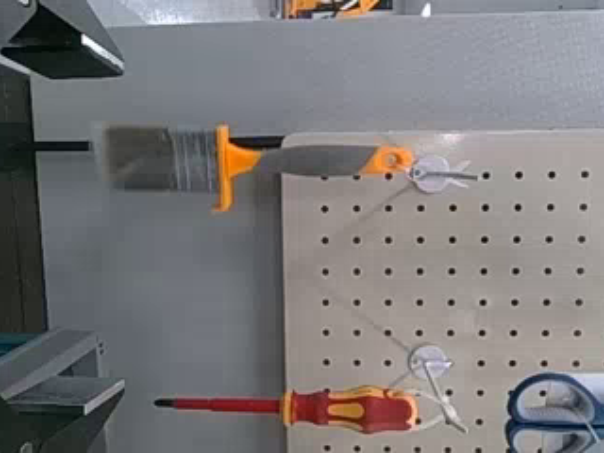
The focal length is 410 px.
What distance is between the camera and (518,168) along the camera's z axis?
353 mm

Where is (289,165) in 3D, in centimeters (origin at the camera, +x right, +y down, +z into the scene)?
(-0.9, -4.5, 30.3)

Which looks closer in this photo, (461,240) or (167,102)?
(461,240)

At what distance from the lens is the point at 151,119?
0.407 m

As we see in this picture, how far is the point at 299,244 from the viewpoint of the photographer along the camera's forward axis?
37.9 cm

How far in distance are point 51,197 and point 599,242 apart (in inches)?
20.74

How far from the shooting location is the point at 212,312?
0.422 m

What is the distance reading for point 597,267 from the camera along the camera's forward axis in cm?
35.3

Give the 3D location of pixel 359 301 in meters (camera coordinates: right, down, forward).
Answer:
(0.054, 0.069, 0.377)

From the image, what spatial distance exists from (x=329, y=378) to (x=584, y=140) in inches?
12.40

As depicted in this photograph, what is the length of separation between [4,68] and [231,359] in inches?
13.76

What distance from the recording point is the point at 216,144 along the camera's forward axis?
304 mm

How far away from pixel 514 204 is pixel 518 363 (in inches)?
5.82

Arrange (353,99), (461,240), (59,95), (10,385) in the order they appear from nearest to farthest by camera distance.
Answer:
(10,385) → (461,240) → (353,99) → (59,95)

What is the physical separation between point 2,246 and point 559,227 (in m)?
0.509

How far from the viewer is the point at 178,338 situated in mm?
428

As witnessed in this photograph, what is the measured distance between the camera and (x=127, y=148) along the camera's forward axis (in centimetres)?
30.9

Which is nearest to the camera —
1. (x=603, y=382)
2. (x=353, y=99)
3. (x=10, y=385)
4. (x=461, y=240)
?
(x=10, y=385)

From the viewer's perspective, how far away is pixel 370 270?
37.4 centimetres

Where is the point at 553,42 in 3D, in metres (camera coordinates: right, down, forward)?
(0.230, -0.168, 0.361)

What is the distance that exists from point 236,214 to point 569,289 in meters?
0.319

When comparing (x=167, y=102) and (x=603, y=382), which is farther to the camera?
(x=167, y=102)

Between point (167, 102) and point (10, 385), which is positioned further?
point (167, 102)
